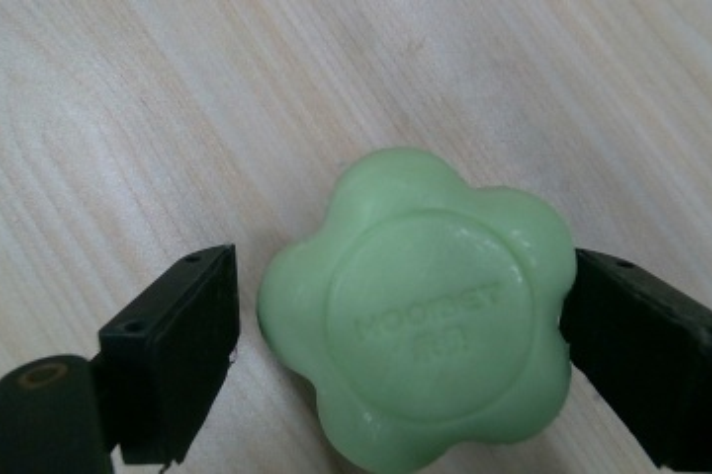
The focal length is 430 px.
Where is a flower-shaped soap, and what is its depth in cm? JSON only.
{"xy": [412, 299], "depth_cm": 7.8}
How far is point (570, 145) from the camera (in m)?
0.116
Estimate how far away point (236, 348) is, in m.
0.113
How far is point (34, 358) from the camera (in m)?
0.112
